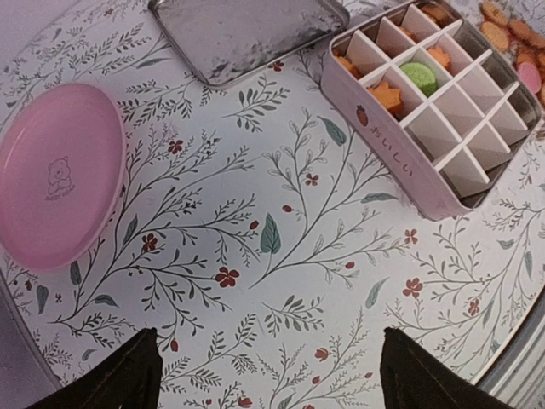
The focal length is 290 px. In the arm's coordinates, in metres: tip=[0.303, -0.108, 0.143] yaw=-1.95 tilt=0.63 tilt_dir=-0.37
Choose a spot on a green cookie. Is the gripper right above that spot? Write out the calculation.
Green cookie: at (417, 72)
Spot straight below the gripper: (272, 295)
Gap right in the picture ≈ 0.132 m
Gap up in the picture ≈ 0.189 m
Picture right, in the arm's axes = (cos(yaw), sin(yaw)) = (cos(-1.95), sin(-1.95)) = (-0.370, -0.929)
Picture up, in the arm's axes = (-sin(yaw), cos(yaw)) = (0.929, -0.370)
Move = gap right * picture right + gap up * picture up = 0.132 * (-0.370, -0.929) + 0.189 * (0.929, -0.370) = (0.127, -0.193) m
Goal = tip + move = (0.303, -0.108) + (0.127, -0.193) = (0.430, -0.301) m
Length of the move = sqrt(0.127^2 + (-0.193)^2) = 0.231 m
Lined up (within 0.02 m)? 0.231 >= 0.02, so no
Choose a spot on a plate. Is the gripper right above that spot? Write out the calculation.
Plate: at (63, 149)
Spot straight below the gripper: (272, 295)
Gap right in the picture ≈ -0.223 m
Gap up in the picture ≈ 0.135 m
Picture right, in the arm's axes = (cos(yaw), sin(yaw)) = (cos(-1.95), sin(-1.95)) = (-0.370, -0.929)
Picture up, in the arm's axes = (-sin(yaw), cos(yaw)) = (0.929, -0.370)
Move = gap right * picture right + gap up * picture up = -0.223 * (-0.370, -0.929) + 0.135 * (0.929, -0.370) = (0.208, 0.157) m
Goal = tip + move = (0.303, -0.108) + (0.208, 0.157) = (0.511, 0.049) m
Length of the move = sqrt(0.208^2 + 0.157^2) = 0.261 m
Lined up (within 0.02 m)? 0.261 >= 0.02, so no
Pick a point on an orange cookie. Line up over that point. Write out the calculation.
Orange cookie: at (498, 37)
Spot straight below the gripper: (272, 295)
Gap right in the picture ≈ 0.307 m
Gap up in the picture ≈ 0.298 m
Picture right, in the arm's axes = (cos(yaw), sin(yaw)) = (cos(-1.95), sin(-1.95)) = (-0.370, -0.929)
Picture up, in the arm's axes = (-sin(yaw), cos(yaw)) = (0.929, -0.370)
Move = gap right * picture right + gap up * picture up = 0.307 * (-0.370, -0.929) + 0.298 * (0.929, -0.370) = (0.163, -0.395) m
Goal = tip + move = (0.303, -0.108) + (0.163, -0.395) = (0.466, -0.503) m
Length of the move = sqrt(0.163^2 + (-0.395)^2) = 0.427 m
Already lined up (within 0.02 m)? 0.427 >= 0.02, so no
